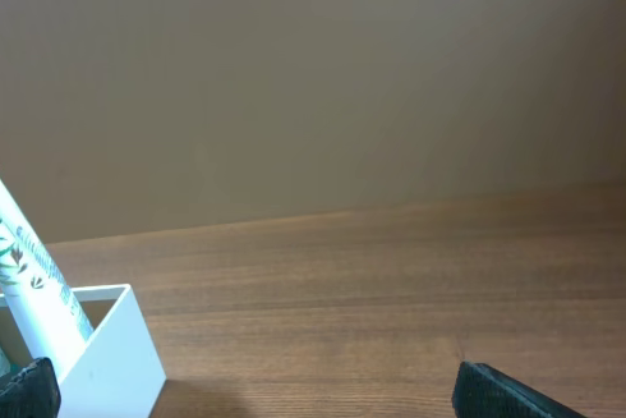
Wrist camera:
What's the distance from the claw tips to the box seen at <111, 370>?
22.9 centimeters
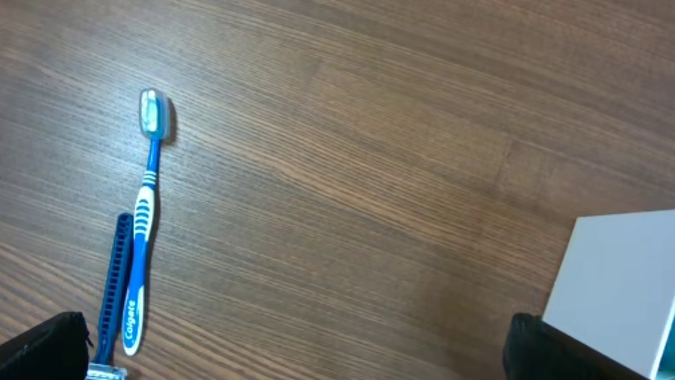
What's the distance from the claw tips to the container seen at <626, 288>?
25.6 centimeters
